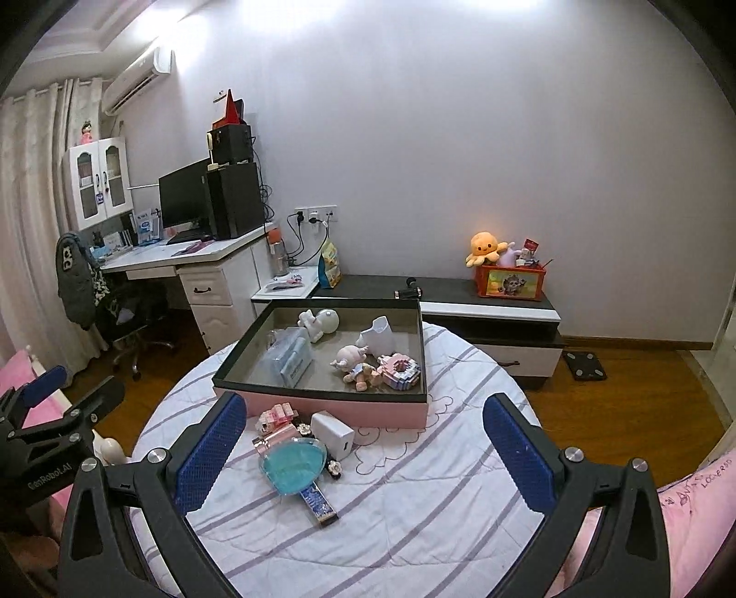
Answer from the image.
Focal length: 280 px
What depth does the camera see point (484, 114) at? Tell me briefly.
In this image, the depth of point (484, 114) is roughly 1.02 meters.
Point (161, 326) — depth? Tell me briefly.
Looking through the camera, point (161, 326) is about 1.93 meters away.
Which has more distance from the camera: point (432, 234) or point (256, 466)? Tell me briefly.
Measured from the camera, the farther of point (256, 466) and point (432, 234) is point (432, 234).
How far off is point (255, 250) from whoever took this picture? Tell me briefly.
From the viewpoint of this photo, point (255, 250) is 1.37 meters away.
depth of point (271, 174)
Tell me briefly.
The distance from the camera to point (271, 174) is 1.40 meters.
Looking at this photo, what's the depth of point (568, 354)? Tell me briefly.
Point (568, 354) appears at a camera distance of 1.39 meters.
